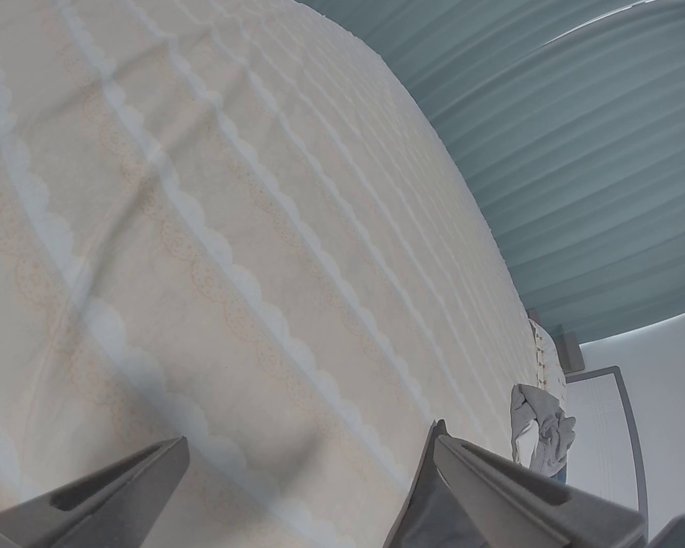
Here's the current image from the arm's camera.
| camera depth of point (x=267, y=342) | 14.9 centimetres |
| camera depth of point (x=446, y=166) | 89.0 centimetres |
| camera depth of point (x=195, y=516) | 7.9 centimetres |
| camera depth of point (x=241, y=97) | 22.0 centimetres |
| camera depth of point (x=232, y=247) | 15.8 centimetres |
